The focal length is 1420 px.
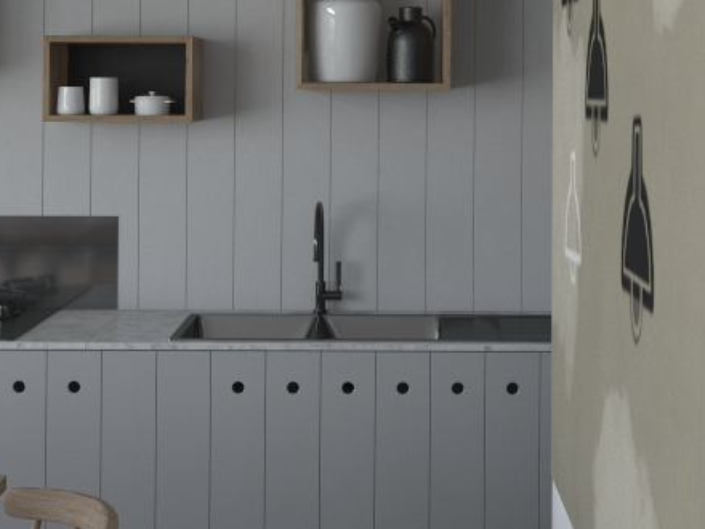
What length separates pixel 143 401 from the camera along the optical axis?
404 centimetres

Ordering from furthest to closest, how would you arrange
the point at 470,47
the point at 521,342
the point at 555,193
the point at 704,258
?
the point at 470,47
the point at 521,342
the point at 555,193
the point at 704,258

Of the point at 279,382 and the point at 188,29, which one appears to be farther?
the point at 188,29

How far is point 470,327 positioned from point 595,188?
2.34 meters

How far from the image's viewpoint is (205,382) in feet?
13.2

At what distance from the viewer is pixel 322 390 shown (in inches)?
159

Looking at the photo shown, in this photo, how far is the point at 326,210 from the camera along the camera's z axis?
14.9ft

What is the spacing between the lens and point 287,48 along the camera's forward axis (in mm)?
4474

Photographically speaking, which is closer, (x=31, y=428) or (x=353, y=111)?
(x=31, y=428)

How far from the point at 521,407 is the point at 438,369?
256 millimetres

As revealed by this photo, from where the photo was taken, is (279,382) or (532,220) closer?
(279,382)

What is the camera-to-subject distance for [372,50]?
426 cm

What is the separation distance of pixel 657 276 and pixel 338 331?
2990mm

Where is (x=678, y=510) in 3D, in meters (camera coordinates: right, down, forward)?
(0.32, 0.24, 1.42)

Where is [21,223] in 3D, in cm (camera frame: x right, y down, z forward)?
(-105, -13, 456)

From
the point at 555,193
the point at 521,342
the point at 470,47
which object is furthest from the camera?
the point at 470,47

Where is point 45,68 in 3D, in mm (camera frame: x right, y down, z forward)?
(-926, -591, 4256)

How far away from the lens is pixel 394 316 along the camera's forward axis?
4464 mm

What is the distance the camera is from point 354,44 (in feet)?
13.8

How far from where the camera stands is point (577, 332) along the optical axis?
2.14 metres

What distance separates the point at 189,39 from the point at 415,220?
3.04ft

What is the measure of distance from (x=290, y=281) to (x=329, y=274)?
0.41 feet

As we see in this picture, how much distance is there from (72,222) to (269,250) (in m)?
0.63
